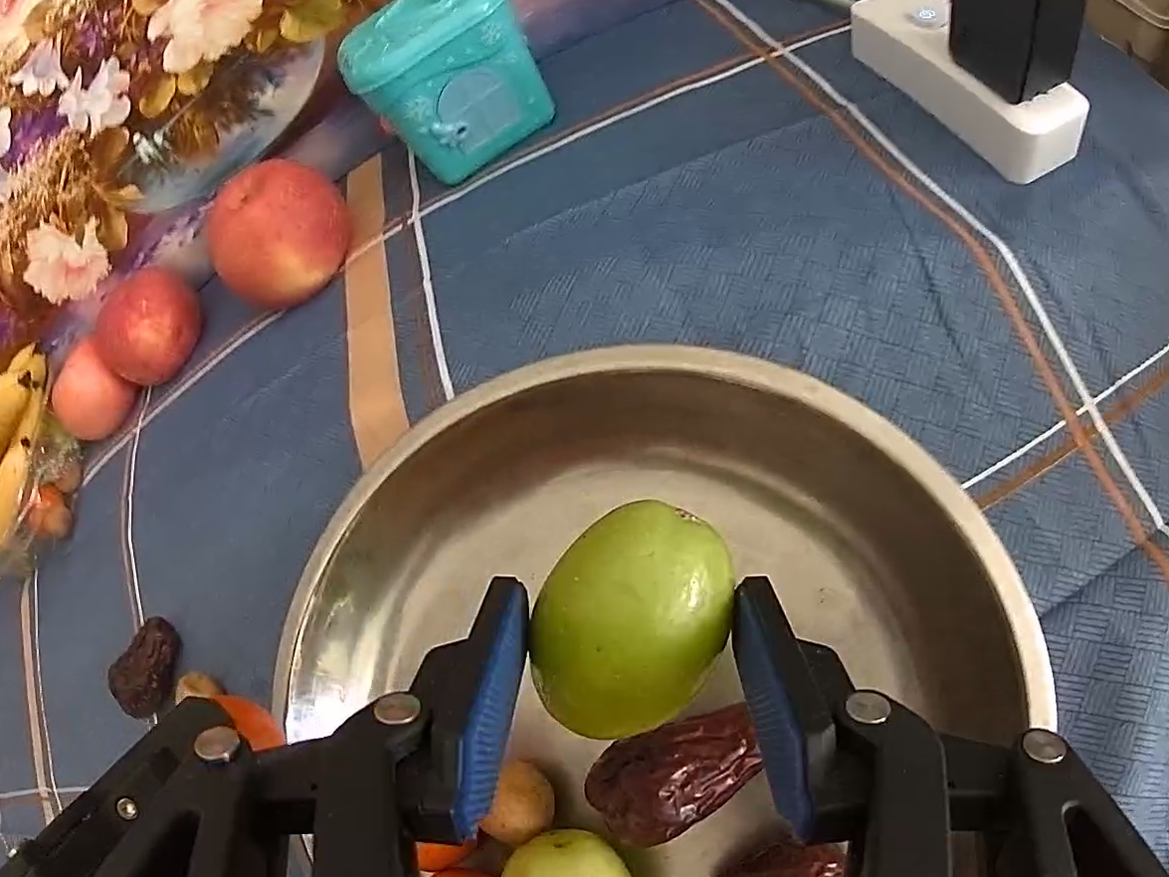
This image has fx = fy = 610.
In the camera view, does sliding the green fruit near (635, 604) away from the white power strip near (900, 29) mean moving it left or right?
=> Left.
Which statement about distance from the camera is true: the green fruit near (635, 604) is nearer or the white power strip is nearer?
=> The green fruit is nearer.
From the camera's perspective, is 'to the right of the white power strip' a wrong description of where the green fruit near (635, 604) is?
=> Yes.
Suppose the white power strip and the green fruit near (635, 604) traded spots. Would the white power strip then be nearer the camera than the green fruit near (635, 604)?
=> Yes.
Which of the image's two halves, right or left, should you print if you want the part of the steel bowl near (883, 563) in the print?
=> Right.
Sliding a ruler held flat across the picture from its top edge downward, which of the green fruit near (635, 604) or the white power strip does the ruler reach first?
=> The white power strip.
